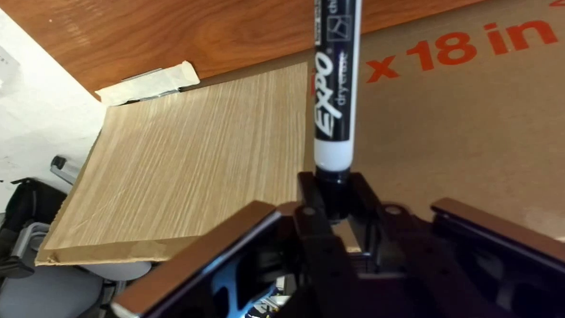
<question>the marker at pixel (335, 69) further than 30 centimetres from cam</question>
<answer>No.</answer>
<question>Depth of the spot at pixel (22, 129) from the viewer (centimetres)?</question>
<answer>I'd say 162.9 centimetres.</answer>
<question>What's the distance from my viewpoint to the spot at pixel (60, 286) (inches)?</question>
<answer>Approximately 61.0 inches.</answer>
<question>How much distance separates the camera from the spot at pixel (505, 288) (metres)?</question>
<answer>Approximately 0.109 metres.</answer>
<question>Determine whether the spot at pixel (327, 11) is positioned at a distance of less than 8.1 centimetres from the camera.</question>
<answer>No.</answer>
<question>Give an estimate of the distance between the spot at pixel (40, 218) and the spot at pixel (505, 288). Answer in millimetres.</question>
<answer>Around 2293 millimetres.</answer>
